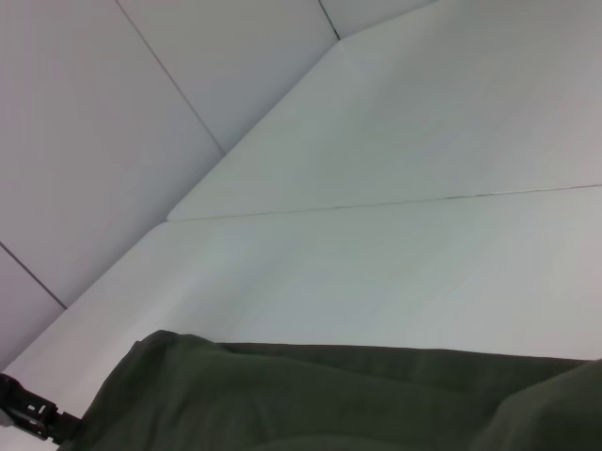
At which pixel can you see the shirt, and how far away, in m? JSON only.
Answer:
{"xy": [329, 399], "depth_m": 0.401}

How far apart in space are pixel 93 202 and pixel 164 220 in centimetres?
12.1

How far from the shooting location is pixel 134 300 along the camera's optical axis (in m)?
0.75

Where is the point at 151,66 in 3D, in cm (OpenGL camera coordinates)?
(-26.4, 27.6, -97.9)

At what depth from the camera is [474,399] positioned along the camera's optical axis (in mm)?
340

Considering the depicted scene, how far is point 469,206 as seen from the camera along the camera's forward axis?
0.50 meters

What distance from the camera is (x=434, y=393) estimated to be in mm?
360

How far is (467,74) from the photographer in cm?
73.3

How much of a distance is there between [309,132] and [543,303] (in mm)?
580

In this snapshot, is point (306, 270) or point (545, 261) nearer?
point (545, 261)

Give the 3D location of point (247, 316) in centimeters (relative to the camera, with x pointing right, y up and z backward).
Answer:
(-5.8, -8.7, -56.1)

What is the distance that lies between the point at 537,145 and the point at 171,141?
0.66 meters

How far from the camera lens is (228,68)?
107.8cm

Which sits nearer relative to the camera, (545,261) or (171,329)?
(545,261)

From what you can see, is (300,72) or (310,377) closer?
(310,377)

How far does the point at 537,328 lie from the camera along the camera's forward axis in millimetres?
357

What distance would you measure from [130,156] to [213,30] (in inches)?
11.49

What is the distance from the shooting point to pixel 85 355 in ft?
2.29
